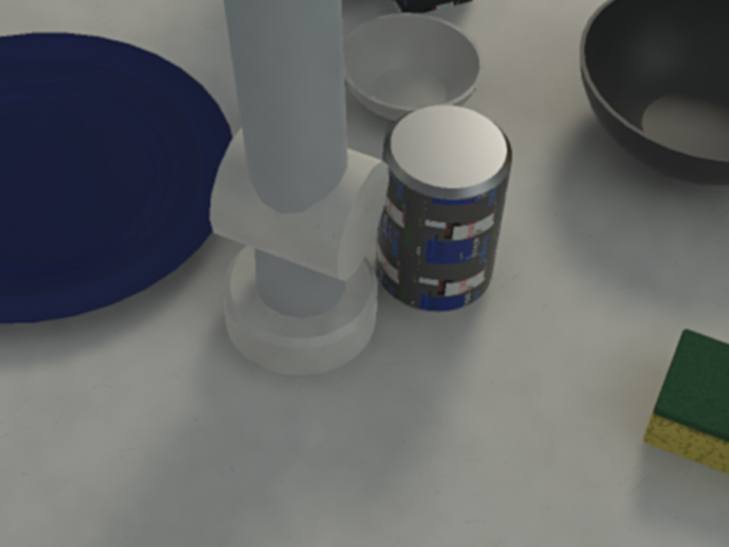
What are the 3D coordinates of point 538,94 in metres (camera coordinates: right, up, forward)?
(0.124, 0.128, 0.961)

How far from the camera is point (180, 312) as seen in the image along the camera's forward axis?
82.5 centimetres

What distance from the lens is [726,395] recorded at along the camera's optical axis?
0.756 m

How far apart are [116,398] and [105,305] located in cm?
5.8

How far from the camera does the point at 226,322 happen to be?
0.813 meters

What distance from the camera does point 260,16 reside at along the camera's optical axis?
23.18 inches

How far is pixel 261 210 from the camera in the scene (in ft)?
2.344

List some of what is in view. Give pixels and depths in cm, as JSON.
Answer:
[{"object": "can", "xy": [442, 207], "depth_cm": 75.4}, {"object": "plate", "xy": [38, 177], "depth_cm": 88.5}, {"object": "bowl", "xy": [711, 81], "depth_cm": 96.7}]

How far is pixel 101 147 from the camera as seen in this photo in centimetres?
90.5

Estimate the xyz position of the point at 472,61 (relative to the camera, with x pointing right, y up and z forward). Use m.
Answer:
(0.075, 0.148, 0.942)

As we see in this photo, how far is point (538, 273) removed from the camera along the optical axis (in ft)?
2.805

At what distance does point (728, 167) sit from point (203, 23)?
39.4cm

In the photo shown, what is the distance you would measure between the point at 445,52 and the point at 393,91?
0.157 ft

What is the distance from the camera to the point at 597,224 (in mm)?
884
